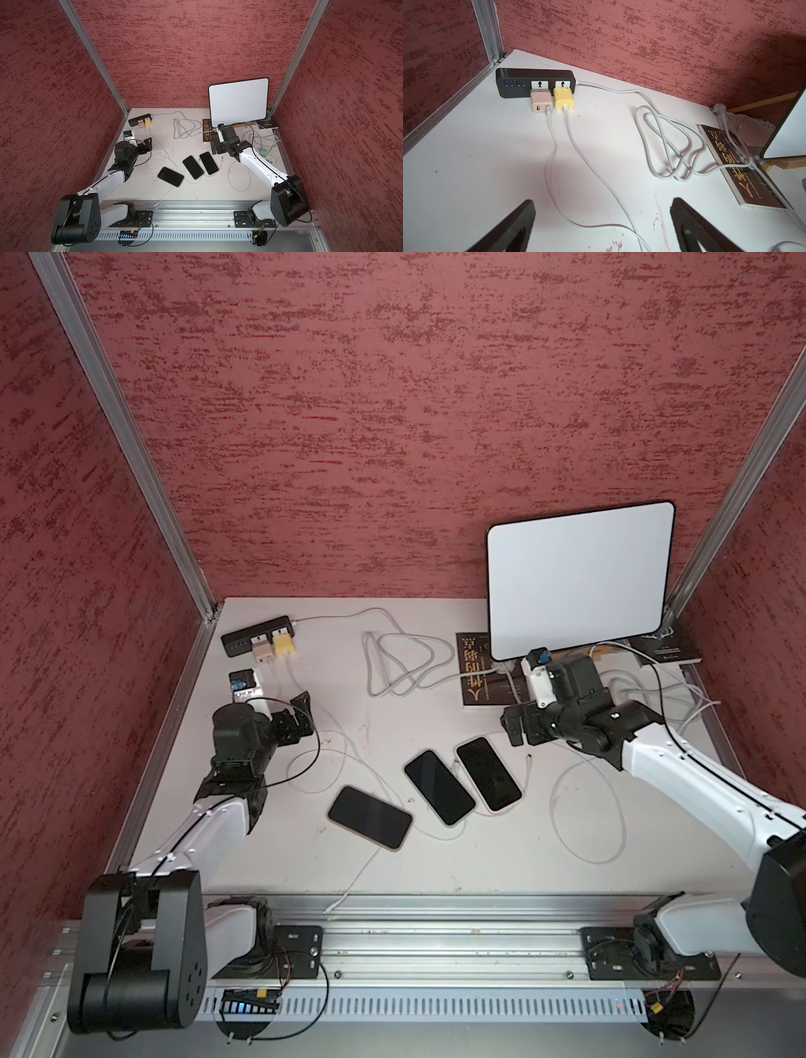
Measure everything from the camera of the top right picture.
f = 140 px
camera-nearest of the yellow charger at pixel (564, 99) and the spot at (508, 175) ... the spot at (508, 175)
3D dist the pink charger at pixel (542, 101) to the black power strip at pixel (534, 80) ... 2 inches
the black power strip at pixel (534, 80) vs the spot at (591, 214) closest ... the spot at (591, 214)
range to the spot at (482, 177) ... 8 inches
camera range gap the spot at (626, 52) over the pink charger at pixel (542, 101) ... 5 inches
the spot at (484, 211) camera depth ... 7 inches
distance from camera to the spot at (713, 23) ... 14 inches
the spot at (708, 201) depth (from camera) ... 11 inches
